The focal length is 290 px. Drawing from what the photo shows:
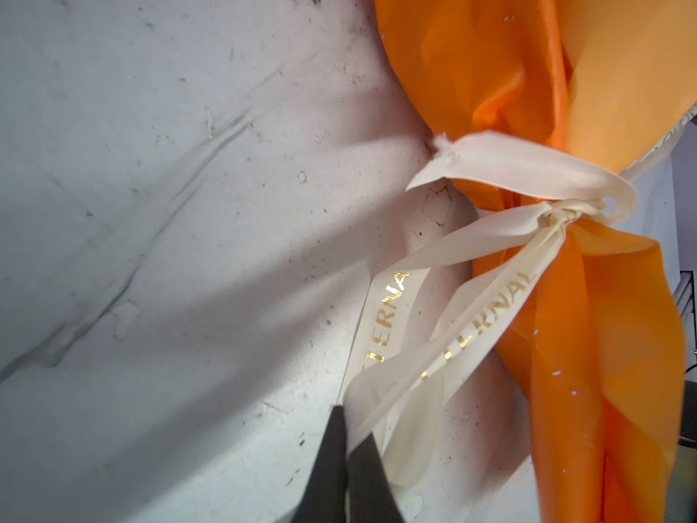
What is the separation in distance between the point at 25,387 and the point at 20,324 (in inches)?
0.63

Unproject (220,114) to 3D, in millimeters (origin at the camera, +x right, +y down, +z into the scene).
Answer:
(-45, -48, 103)

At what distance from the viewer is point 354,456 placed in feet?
0.24

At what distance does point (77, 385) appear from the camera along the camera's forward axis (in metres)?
0.09

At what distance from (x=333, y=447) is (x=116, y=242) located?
0.274 ft

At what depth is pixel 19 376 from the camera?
7.9 centimetres

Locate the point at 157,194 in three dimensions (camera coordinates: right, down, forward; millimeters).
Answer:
(-61, -20, 94)

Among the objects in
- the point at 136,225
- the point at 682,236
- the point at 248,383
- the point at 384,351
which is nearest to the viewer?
the point at 136,225

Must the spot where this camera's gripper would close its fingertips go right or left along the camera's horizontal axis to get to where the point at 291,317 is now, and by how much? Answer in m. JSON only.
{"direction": "left", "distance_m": 0.023}

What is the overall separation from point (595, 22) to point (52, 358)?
0.19m

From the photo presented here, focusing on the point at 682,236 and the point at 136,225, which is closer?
the point at 136,225

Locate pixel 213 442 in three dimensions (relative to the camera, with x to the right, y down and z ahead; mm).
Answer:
(-48, 60, 106)

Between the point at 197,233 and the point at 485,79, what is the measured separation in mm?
116

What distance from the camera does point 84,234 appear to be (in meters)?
0.09

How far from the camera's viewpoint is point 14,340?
79 mm

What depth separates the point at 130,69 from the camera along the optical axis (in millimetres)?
89

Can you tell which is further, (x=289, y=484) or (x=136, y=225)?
(x=289, y=484)

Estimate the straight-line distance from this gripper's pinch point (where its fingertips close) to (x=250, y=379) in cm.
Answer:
4.1

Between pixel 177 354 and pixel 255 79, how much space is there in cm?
9.5

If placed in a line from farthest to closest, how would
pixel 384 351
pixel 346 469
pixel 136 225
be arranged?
pixel 384 351 > pixel 136 225 > pixel 346 469

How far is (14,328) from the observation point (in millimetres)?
79

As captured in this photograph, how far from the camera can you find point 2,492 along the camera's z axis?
78mm

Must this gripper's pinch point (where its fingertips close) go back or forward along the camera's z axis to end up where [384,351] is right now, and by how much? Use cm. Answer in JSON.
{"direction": "forward", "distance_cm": 4.9}

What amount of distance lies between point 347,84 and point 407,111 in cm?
3.5

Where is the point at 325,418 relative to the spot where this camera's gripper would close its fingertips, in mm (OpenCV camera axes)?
(-10, 15, 35)

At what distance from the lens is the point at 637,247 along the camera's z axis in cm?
12.9

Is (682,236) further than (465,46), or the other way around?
(682,236)
